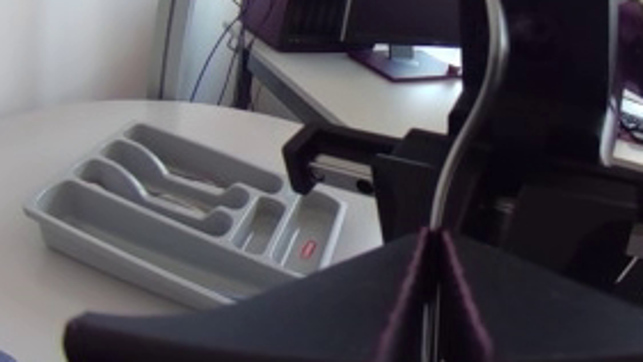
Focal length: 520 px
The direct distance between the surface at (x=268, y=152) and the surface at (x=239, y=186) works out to 8.4 in.
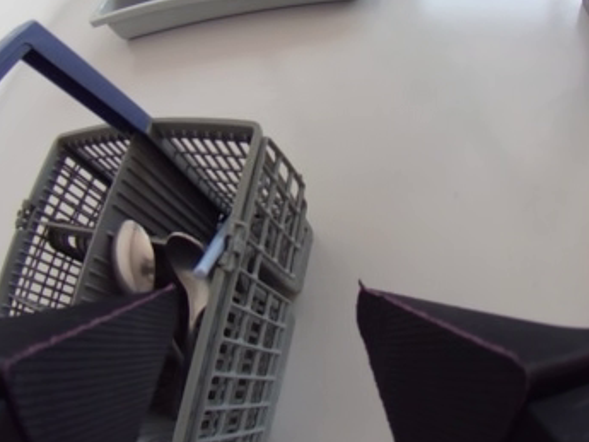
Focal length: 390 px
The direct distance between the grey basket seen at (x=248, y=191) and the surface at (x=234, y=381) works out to 3.2 in.
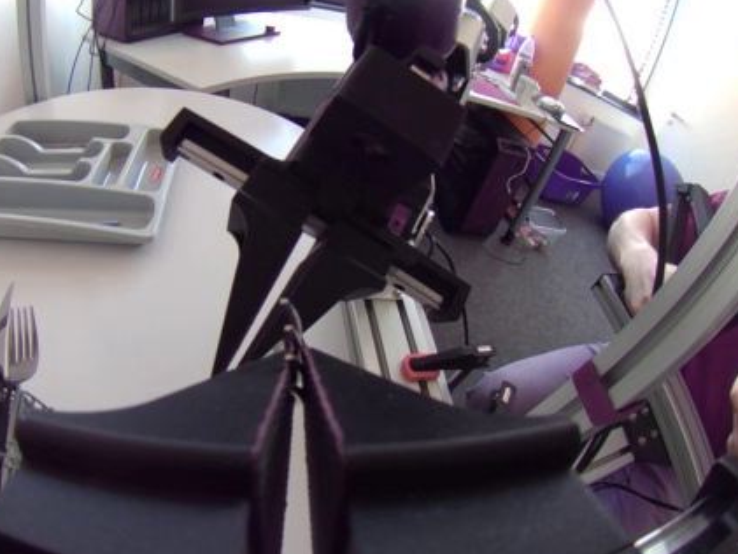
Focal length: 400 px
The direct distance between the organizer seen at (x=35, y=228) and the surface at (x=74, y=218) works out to 2.9 in.
